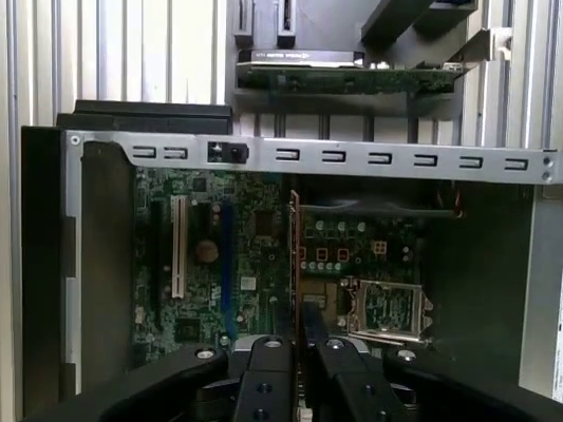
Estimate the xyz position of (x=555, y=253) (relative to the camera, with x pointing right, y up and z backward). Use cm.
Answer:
(14.4, -2.2, -22.4)

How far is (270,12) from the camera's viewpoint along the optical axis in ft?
1.137

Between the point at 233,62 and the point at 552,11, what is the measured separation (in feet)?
0.923

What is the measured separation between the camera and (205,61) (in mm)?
357

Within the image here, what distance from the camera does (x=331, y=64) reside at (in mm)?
285

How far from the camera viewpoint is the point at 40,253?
203mm

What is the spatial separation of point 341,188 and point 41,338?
0.172 metres

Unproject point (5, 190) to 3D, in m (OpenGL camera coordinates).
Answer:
(-0.248, 0.018, -0.362)

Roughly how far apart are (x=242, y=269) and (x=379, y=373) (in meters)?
0.274

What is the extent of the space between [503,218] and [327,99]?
17.7cm

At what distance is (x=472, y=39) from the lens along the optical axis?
266 mm

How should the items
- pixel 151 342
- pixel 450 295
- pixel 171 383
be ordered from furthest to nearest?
pixel 151 342 → pixel 450 295 → pixel 171 383

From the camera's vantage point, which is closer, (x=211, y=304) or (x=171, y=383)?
(x=171, y=383)

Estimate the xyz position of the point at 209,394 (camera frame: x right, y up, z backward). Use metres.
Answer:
(-0.018, -0.046, -0.104)

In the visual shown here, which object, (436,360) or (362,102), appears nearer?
(436,360)

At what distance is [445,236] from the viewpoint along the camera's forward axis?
0.331m

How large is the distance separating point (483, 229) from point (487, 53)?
10.9cm

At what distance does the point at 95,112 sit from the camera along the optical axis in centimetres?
22.6

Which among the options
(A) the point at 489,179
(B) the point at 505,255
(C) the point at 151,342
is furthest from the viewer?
(C) the point at 151,342

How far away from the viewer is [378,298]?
0.372 metres

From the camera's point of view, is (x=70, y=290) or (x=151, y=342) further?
(x=151, y=342)

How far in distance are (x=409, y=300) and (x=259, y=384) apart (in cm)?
30.5

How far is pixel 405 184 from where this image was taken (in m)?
0.222
